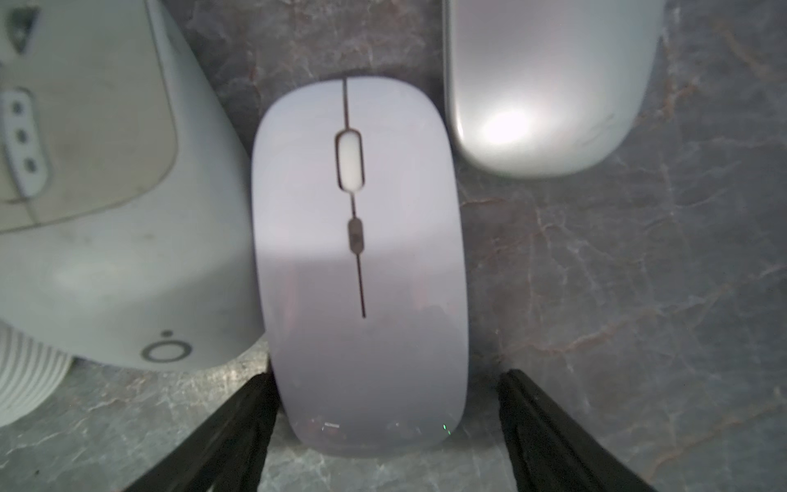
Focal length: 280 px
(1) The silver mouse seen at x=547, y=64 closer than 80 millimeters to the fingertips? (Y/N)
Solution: N
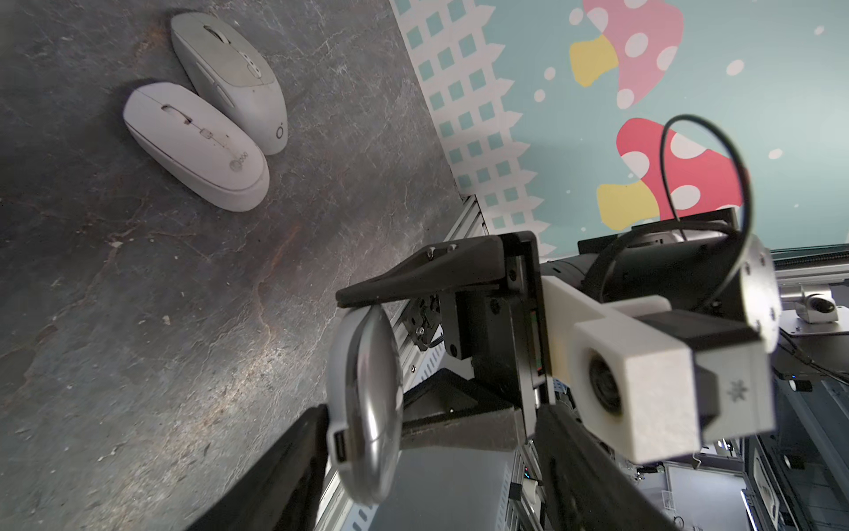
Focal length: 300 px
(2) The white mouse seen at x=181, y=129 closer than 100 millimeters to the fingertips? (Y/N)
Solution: N
